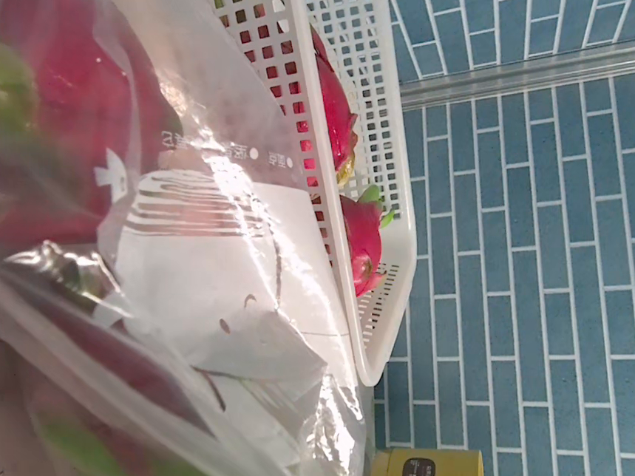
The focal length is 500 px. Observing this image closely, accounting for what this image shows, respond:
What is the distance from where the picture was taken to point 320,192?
297 mm

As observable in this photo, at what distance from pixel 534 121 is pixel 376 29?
385 mm

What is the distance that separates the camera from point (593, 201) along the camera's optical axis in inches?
27.65

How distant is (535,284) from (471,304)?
9.8 cm

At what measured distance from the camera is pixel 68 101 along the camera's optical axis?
0.12 metres

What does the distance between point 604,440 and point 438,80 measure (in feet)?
1.81

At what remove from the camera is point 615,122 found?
27.92 inches

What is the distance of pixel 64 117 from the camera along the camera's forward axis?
4.76 inches

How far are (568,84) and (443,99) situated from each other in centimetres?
18.8

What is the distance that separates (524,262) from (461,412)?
22.8 centimetres

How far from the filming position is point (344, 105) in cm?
34.8

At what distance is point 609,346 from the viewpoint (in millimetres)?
663

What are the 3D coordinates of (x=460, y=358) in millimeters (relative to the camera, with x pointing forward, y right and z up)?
(736, 218, -173)

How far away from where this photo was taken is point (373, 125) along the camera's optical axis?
523 millimetres

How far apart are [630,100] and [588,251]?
219 millimetres

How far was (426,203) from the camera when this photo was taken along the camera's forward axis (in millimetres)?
798

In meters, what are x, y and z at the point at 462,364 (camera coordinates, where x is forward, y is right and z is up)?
(0.734, 0.220, -0.180)

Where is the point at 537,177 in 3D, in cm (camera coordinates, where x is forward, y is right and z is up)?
(73.9, 33.6, 8.4)
